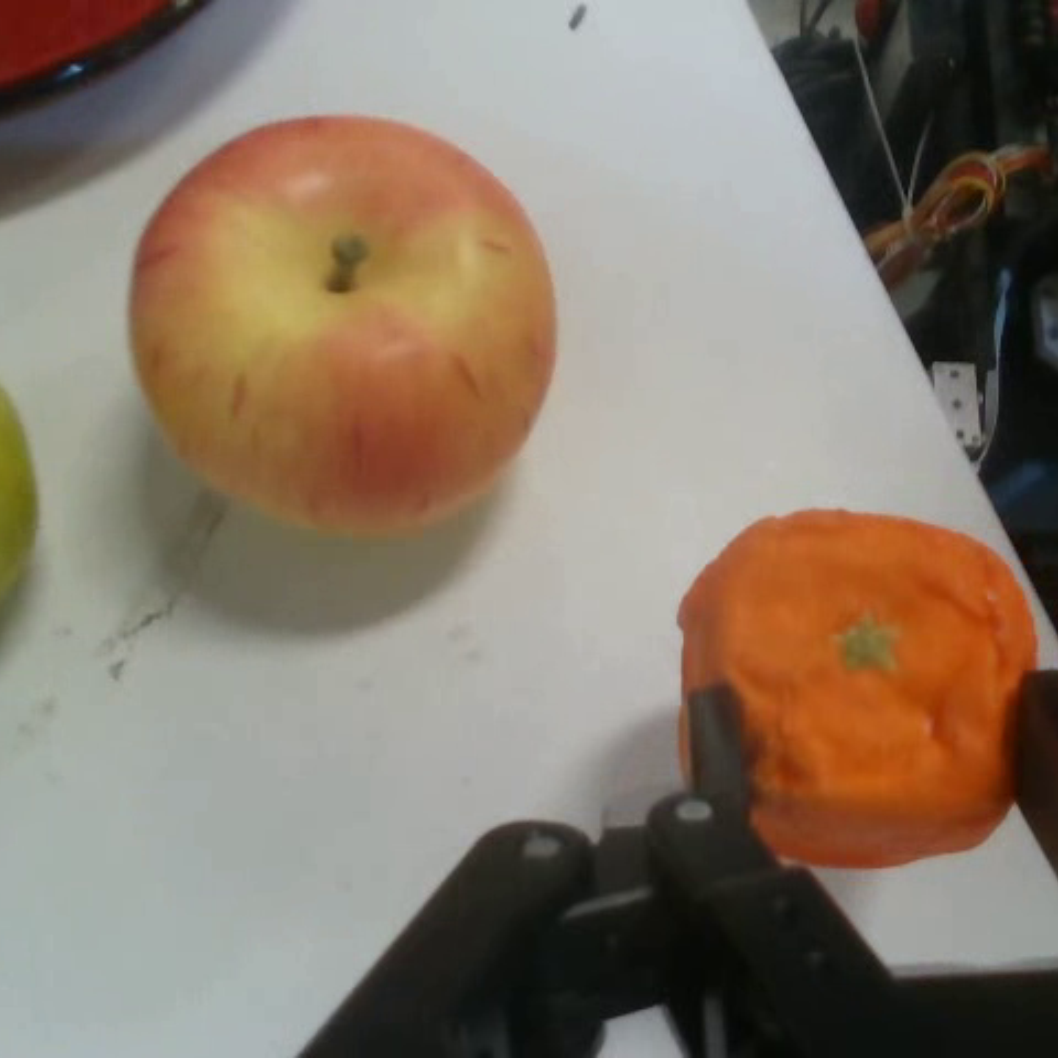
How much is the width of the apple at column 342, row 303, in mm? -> 73
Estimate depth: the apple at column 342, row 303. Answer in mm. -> 226
